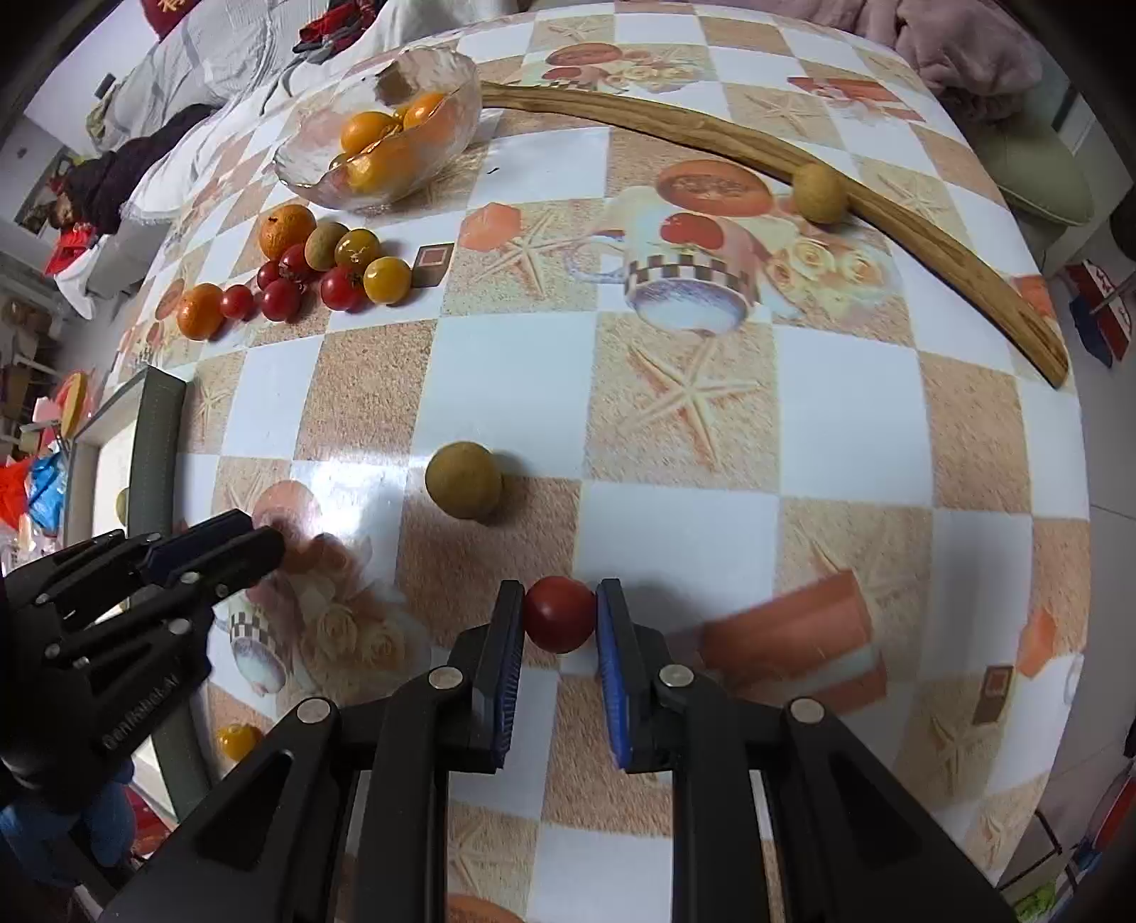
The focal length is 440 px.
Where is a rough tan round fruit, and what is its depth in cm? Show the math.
Location: (463, 476)
Endpoints: (463, 441), (463, 518)
Span in pixels = 518 − 441 = 77 px
Physical span ≈ 2.4 cm
Distance = focal length × physical span ÷ span in pixels = 440 × 2.4 ÷ 77 = 13.7 cm
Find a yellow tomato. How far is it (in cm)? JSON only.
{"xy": [388, 277], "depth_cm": 16.0}
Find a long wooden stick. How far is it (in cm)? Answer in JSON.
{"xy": [763, 152], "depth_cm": 13.9}
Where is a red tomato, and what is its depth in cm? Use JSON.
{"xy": [558, 610], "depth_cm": 11.3}
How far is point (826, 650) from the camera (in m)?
0.116
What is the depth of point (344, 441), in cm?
16.6
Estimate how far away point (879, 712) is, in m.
0.106
